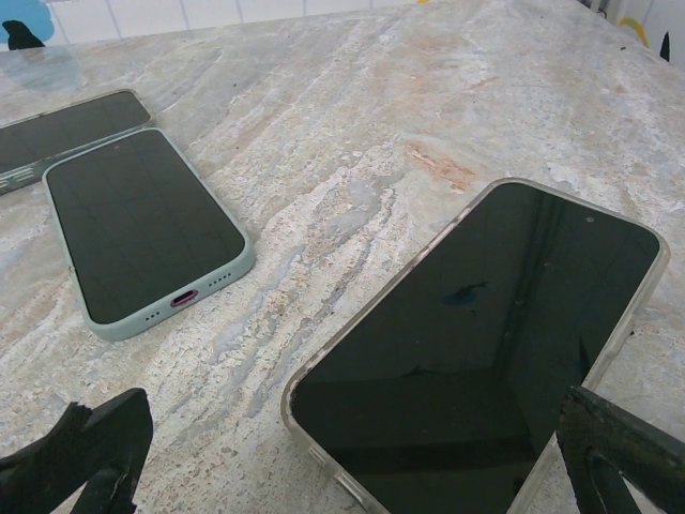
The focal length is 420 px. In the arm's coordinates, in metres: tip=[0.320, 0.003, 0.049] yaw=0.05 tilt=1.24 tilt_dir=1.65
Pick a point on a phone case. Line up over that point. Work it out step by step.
Phone case: pixel (624, 327)
Where the gripper would land: (365, 462)
Offset right in the picture ~ 0.088 m
Offset up in the picture ~ 0.040 m
Picture right, in the arm's axes = (cos(yaw), sin(yaw)) = (cos(0.05), sin(0.05)) = (0.999, 0.050)
Picture up, in the arm's axes = (-sin(yaw), cos(yaw)) = (-0.050, 0.999)
Move = offset right * picture right + offset up * picture up = 0.088 * (0.999, 0.050) + 0.040 * (-0.050, 0.999) = (0.086, 0.044) m
New position = tip + move = (0.320, 0.003) + (0.086, 0.044) = (0.406, 0.047) m
Distance to move = sqrt(0.086**2 + 0.044**2) = 0.097 m
Lined up before moving (within 0.02 m)? 0.097 >= 0.02, so no
